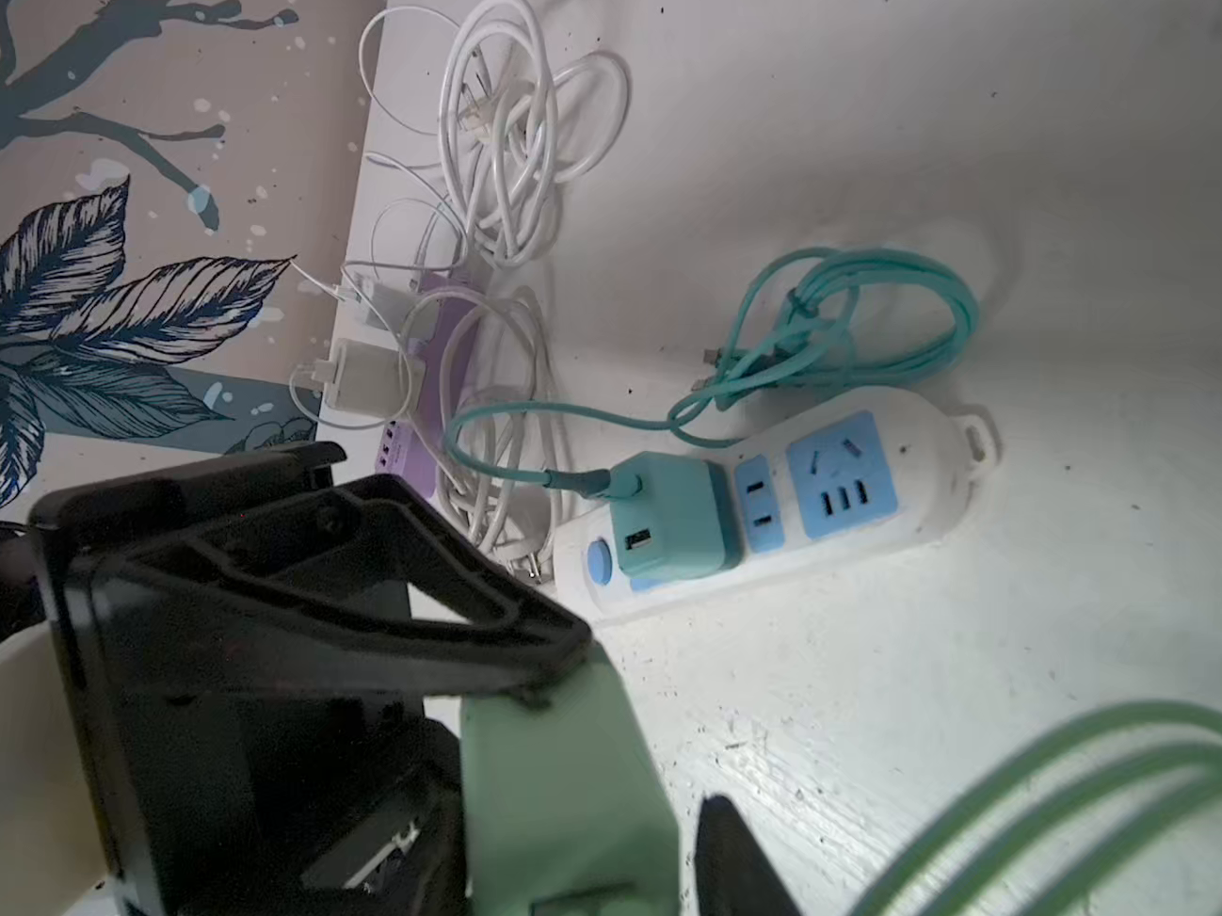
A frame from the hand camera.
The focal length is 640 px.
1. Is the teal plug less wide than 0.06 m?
yes
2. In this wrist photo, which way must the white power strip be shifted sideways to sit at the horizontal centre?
left
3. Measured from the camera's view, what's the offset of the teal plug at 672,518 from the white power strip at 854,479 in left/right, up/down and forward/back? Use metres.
left 0.060 m, then down 0.013 m, then forward 0.009 m
